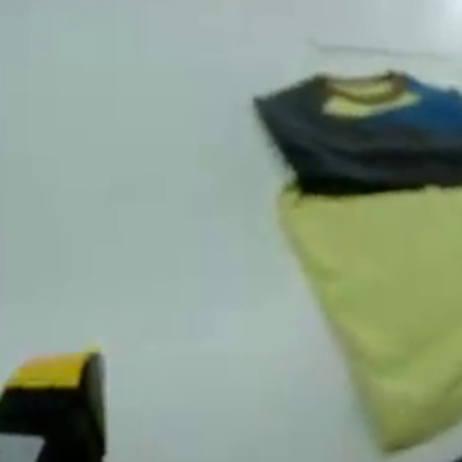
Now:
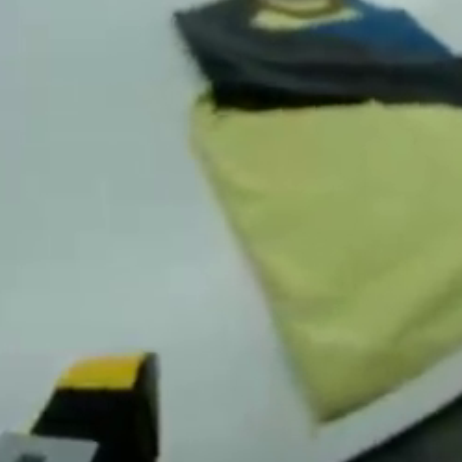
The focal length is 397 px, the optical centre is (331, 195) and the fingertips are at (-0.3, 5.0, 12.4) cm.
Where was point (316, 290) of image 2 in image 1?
[386, 350]
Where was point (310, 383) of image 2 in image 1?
[379, 422]
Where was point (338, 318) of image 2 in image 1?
[403, 372]
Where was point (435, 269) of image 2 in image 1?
out of view
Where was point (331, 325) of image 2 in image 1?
[397, 378]
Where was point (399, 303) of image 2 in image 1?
[452, 361]
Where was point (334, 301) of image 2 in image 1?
[400, 359]
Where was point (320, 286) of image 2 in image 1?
[389, 348]
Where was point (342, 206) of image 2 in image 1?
[407, 282]
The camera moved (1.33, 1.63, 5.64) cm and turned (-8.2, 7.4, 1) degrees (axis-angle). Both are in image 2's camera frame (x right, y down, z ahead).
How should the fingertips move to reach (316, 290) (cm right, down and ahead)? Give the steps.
In image 1: (386, 350)
Lens distortion: too large to triangulate
Estimated depth ≈ 22.3 cm
Right of the camera ≈ -0.9 cm
Down from the camera ≈ 5.5 cm
Offset = (right, down, depth) − fingertips = (-0.9, 5.5, 22.3) − (-0.3, 5.0, 12.4) = (-0.6, 0.5, 9.9) cm
Between the fingers? no
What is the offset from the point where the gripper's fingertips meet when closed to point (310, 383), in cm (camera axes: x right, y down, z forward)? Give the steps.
In image 1: (379, 422)
Lens distortion: too large to triangulate
Estimated depth ≈ 19.1 cm
Right of the camera ≈ -1.1 cm
Down from the camera ≈ 9.9 cm
Offset = (right, down, depth) − fingertips = (-1.1, 9.9, 19.1) − (-0.3, 5.0, 12.4) = (-0.8, 4.9, 6.7) cm
Between the fingers? no
